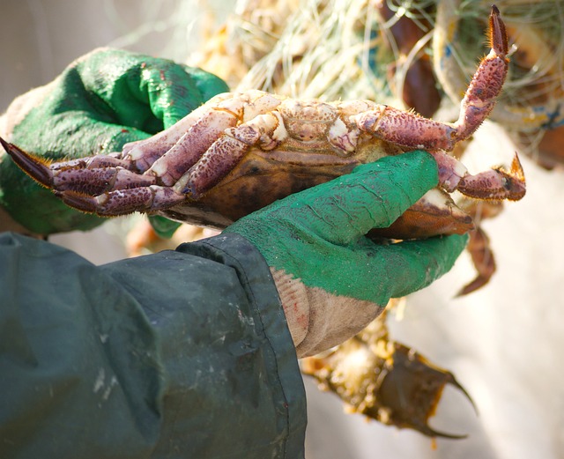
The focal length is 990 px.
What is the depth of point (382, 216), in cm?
59.7
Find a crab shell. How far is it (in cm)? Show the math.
Pixel: (305, 174)
Edge pixels: (159, 211), (471, 219)
Apparent span = √((471 − 159)² + (219 − 211)²) = 312 px
Real span ≈ 19.9 cm
Depth = focal length × real span ÷ apparent span = 990 × 19.9 ÷ 312 = 63.1 cm
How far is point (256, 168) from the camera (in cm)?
61.5
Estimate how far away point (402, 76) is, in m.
0.851
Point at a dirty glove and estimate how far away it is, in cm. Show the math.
Pixel: (342, 250)
Edge pixels: (282, 301), (437, 173)
Apparent span = √((437 − 282)² + (301 − 173)²) = 201 px
Real span ≈ 11.9 cm
Depth = focal length × real span ÷ apparent span = 990 × 11.9 ÷ 201 = 58.6 cm
